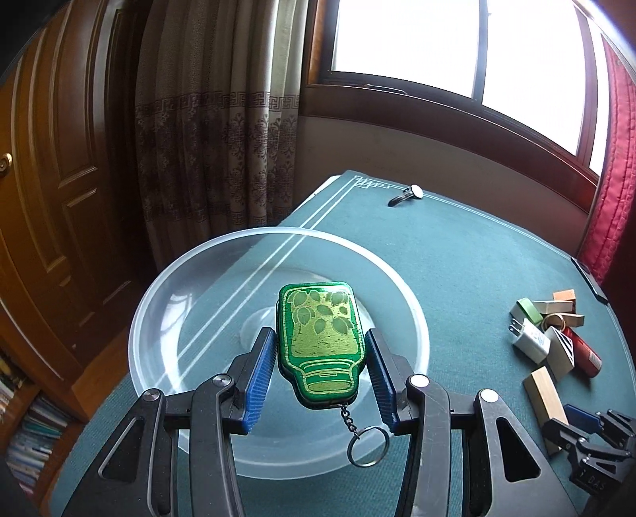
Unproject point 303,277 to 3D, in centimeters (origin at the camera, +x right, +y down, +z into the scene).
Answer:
(-1.5, 0.9, 24.9)

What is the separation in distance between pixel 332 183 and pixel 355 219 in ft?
0.53

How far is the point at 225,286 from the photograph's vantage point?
0.23m

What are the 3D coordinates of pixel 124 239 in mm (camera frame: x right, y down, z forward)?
(-833, -125, 803)

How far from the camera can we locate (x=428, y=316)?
219mm

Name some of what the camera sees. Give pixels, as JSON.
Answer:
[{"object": "clear plastic bowl", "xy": [159, 286]}]

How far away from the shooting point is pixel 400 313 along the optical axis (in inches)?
7.45

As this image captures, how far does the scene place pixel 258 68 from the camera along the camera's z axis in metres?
0.50

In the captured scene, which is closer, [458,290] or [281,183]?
[458,290]

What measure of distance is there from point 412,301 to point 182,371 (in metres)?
0.19

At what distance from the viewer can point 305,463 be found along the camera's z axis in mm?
91

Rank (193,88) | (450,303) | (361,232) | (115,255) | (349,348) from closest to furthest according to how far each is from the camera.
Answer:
(349,348), (450,303), (361,232), (193,88), (115,255)

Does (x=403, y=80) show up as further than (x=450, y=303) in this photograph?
Yes

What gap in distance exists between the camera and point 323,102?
2.095ft

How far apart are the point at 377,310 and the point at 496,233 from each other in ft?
1.21

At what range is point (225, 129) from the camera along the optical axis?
25.45 inches

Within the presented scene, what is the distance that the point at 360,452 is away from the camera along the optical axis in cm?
9.8

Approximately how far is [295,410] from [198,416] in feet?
0.33
